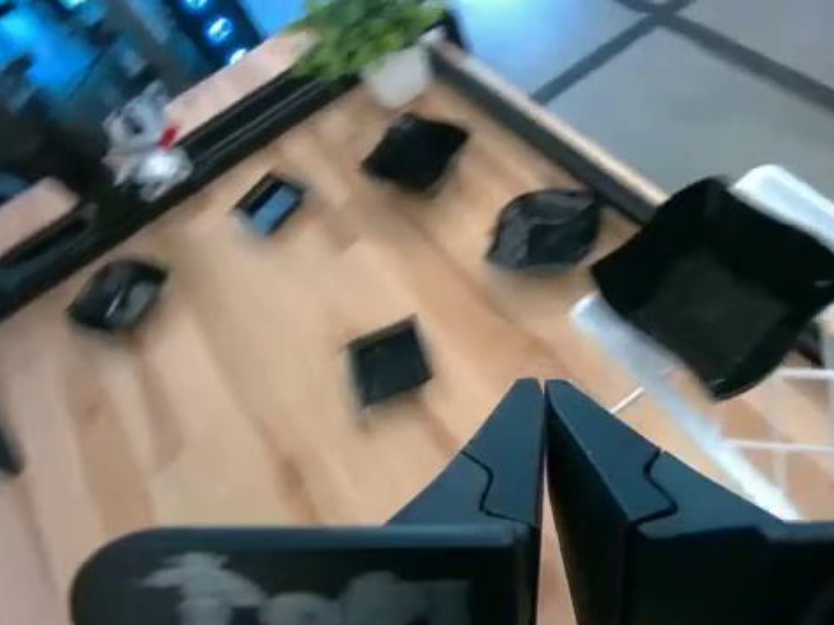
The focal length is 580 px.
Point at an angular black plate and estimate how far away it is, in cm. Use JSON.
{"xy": [722, 280], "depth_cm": 27.0}
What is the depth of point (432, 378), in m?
0.46
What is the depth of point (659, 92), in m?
1.76
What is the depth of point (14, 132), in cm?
48.9
